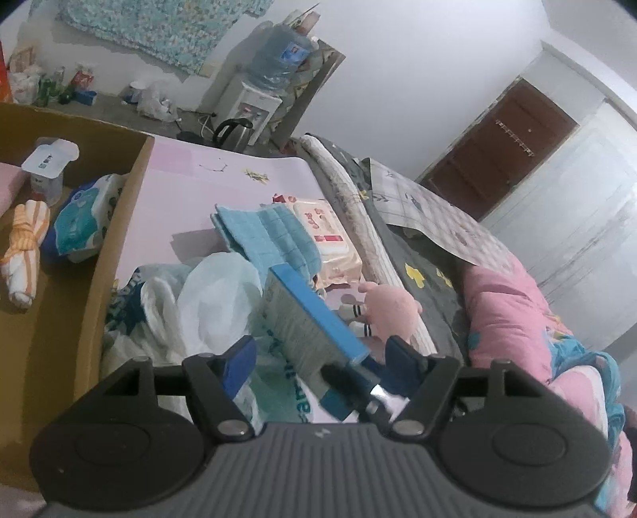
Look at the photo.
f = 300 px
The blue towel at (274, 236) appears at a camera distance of 42 centimeters.
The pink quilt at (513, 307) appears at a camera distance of 61 centimeters.
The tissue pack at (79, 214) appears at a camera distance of 23 centimeters.
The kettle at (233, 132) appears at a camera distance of 135 centimeters.
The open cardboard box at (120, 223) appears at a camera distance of 21 centimeters.
